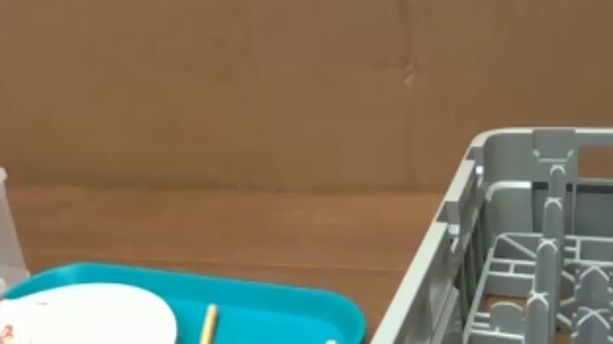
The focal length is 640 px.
How far back from the lens is the point at <566, 92>?

Approximately 21.5 inches

How far back from the lens is the point at <8, 341>?

Approximately 17.0 inches

How far back from the lens is the point at <369, 292>?

Approximately 18.6 inches

